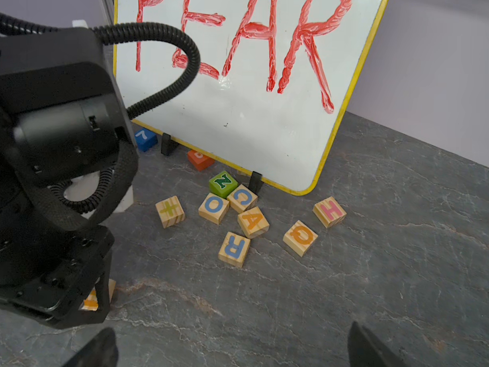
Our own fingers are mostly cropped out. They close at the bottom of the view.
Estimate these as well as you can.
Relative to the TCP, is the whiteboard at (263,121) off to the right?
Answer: yes
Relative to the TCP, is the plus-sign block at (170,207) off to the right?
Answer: no
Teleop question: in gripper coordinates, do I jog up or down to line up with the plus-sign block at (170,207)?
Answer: down
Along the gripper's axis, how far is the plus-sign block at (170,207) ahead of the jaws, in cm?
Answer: 24.0 centimetres
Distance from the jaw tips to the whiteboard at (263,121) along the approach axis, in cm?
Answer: 28.3 centimetres
